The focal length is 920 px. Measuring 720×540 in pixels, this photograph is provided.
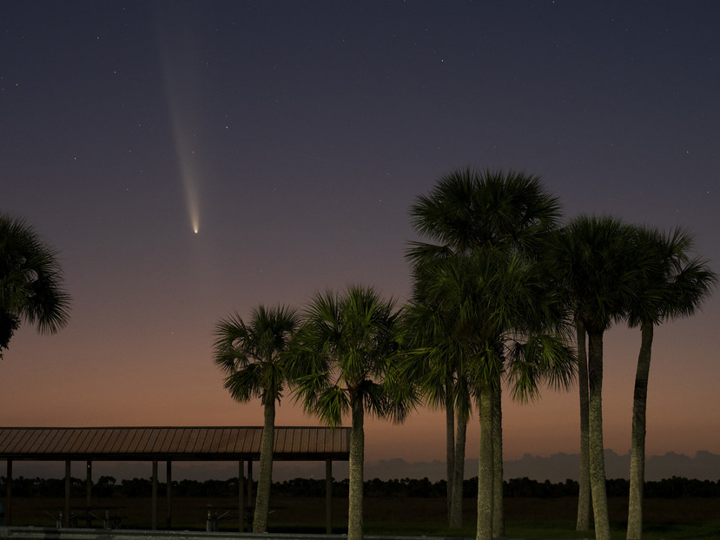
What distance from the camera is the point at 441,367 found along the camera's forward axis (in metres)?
25.9

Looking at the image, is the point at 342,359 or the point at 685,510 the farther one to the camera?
the point at 685,510

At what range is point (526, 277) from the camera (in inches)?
1039

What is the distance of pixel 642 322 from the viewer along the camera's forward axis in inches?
1287

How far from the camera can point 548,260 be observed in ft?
99.0

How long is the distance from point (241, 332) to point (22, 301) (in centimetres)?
906

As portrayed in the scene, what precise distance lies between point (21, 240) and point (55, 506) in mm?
16876

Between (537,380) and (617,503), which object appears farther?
(617,503)

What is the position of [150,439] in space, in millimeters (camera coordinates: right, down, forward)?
(-8308, 6743, 36559)

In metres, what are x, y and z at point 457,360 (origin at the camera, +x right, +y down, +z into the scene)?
(2.78, 2.59, 26.34)

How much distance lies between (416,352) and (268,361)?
34.2 feet

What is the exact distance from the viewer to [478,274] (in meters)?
26.1

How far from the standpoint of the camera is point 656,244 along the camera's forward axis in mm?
33295

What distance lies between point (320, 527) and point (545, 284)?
18.2 metres

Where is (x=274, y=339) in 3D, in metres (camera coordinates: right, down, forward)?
(-3.29, 2.68, 35.27)

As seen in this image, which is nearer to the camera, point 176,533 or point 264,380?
point 176,533

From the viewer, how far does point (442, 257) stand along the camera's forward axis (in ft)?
109

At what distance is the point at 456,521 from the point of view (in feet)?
125

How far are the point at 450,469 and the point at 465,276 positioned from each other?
16526mm

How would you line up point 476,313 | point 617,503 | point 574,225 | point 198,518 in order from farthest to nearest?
point 617,503 > point 198,518 > point 574,225 > point 476,313

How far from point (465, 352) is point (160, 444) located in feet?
50.3

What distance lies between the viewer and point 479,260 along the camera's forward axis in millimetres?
26452

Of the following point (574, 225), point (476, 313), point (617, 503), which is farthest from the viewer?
point (617, 503)
